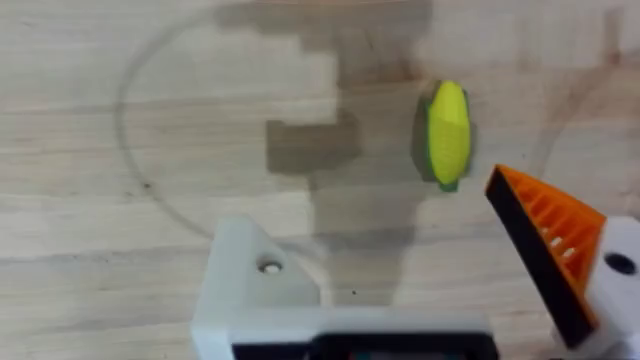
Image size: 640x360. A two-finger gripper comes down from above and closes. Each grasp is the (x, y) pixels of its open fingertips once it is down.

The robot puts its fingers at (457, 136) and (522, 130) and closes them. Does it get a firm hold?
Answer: No

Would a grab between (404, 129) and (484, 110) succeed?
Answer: Yes

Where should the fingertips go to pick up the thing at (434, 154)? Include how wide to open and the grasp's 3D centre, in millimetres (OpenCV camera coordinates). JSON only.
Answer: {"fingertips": [[409, 145], [474, 138]], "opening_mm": 46, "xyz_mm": [88, -29, 257]}

